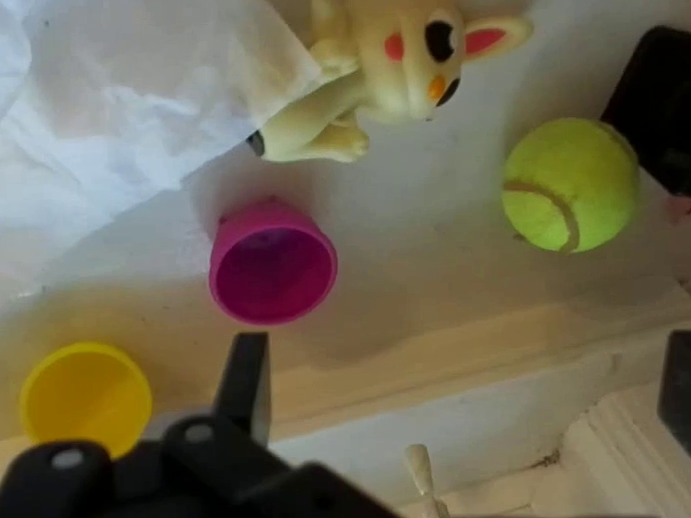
The spot at pixel (246,125) is at a depth of 10.8 inches.
The estimated distance from the spot at pixel (433,500) to the spot at pixel (544,50) is 9.2 inches.
The spot at pixel (455,98) appears at a camera distance of 13.6 inches.
The additional distance from the camera to the spot at pixel (622,279), beyond the spot at pixel (657,502), is 3.5 inches.
From the viewpoint of this photo, the spot at pixel (433,500) is 15.4 inches away.
